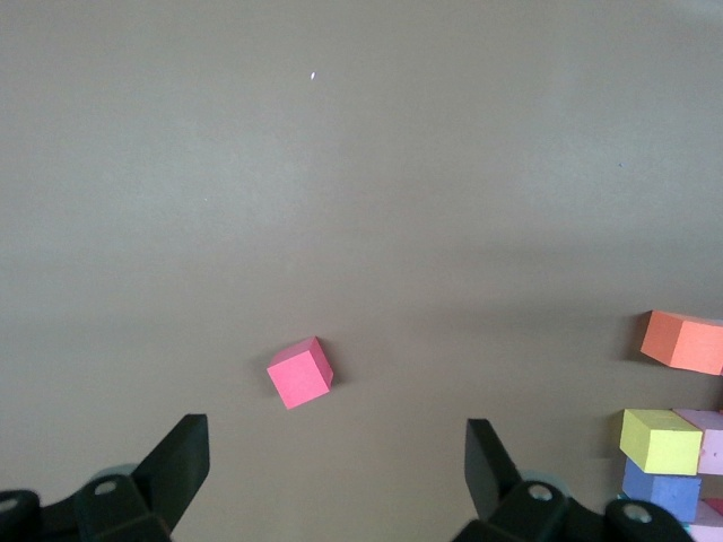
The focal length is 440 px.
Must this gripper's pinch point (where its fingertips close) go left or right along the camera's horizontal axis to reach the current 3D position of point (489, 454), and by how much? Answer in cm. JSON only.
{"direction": "right", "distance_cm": 4.6}

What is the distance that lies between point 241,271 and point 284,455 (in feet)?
0.88

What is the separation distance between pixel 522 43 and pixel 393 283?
0.34 m

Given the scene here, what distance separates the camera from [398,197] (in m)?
0.56

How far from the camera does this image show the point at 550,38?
20.85 inches

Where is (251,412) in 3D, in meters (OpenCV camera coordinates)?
(-0.159, 0.192, 0.612)

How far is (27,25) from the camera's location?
542 mm

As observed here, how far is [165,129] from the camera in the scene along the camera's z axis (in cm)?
55.7

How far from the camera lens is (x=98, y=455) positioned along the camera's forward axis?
62.7cm

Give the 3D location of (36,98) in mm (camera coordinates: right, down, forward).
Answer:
(-419, -226, 555)

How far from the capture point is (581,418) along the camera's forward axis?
60.2cm

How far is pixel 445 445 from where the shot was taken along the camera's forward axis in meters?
0.61

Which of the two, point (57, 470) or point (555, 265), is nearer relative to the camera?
point (555, 265)

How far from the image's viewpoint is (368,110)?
21.55 inches

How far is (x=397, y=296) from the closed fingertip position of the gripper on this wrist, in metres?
0.42

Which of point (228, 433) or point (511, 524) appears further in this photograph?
point (228, 433)

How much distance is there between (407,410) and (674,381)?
0.37 meters

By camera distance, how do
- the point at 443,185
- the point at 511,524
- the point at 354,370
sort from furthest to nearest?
the point at 354,370
the point at 443,185
the point at 511,524

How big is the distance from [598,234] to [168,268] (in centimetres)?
56.6

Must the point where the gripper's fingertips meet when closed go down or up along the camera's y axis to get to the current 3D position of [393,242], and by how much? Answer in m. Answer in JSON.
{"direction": "up", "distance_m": 0.106}

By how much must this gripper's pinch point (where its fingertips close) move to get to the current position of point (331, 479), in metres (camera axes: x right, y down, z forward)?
(-0.038, 0.229, 0.460)

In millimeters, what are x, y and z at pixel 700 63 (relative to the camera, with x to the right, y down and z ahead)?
(409, -259, 530)

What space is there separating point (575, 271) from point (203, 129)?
0.52 metres

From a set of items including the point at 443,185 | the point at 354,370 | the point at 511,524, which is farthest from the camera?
the point at 354,370

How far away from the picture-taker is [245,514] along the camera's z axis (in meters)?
0.64

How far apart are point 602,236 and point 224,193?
49.4 centimetres
